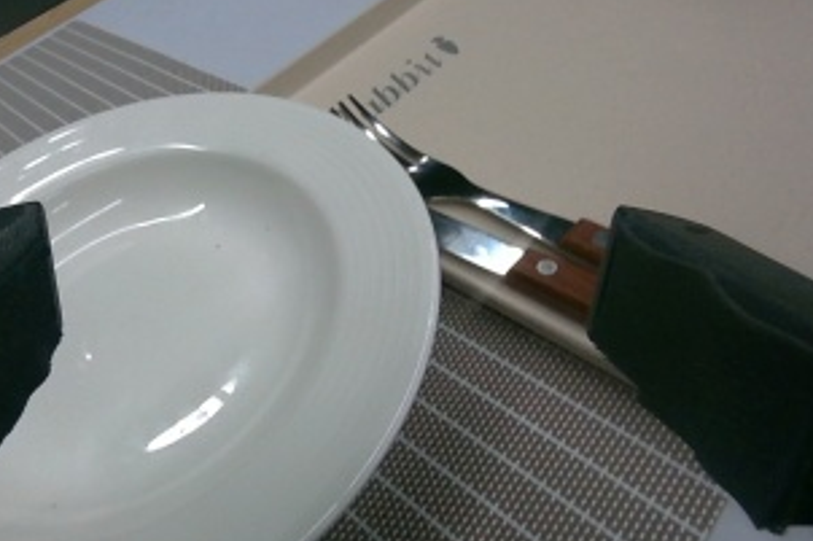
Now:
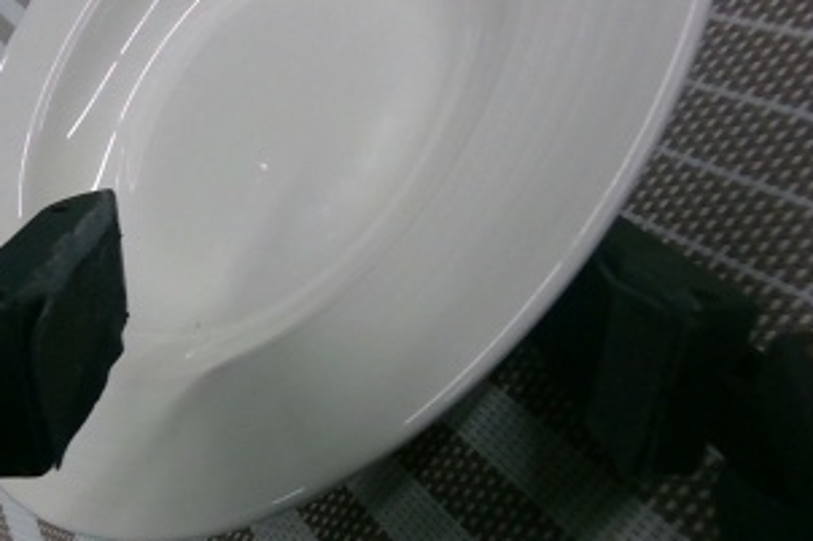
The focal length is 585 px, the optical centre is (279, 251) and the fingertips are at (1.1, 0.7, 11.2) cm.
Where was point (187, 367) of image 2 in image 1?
out of view
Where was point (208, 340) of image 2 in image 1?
[61, 522]
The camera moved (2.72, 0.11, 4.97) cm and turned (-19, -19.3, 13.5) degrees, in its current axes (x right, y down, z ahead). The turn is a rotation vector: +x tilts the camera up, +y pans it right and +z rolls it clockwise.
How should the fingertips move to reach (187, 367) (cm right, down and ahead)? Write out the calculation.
Same point in image 1: out of view, so can't triangulate
Estimated depth ~ 11.9 cm
Right of the camera = (x - centre x) * depth / focal length = (187 - 279) * 11.9 / 585 = -1.9 cm
Down from the camera = (y - centre y) * depth / focal length = (367 - 251) * 11.9 / 585 = 2.4 cm
Offset = (right, down, depth) - fingertips = (-1.9, 2.4, 11.9) - (1.1, 0.7, 11.2) = (-3.0, 1.7, 0.7) cm
If I closed now, would that point be between the fingertips? no
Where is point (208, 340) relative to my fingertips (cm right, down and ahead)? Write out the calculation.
Same point in image 1: (61, 522)
Lens distortion: small
Without the rotation = (61, 522) rotated by (19, 19.3, -13.5) degrees = (315, 319)
Shift in x = 315 - 208 = 107 px
Pixels from centre = 315 - 279 = 36 px
Depth = (focal length * move right - pixels from centre * move ahead) / shift = (585 * 2.72 - 36 * 4.97) / 107 = (1591.2 - 178.92) / 107 = 1412.28 / 107 = 13.2 cm
Right of the camera = (x - centre x) * depth / focal length = (208 - 279) * 13.2 / 585 = -1.6 cm
Down from the camera = (y - centre y) * depth / focal length = (340 - 251) * 13.2 / 585 = 2.0 cm
Offset = (right, down, depth) - fingertips = (-1.6, 2.0, 13.2) - (1.1, 0.7, 11.2) = (-2.7, 1.3, 2.0) cm
If I closed now, would that point be between the fingertips? no
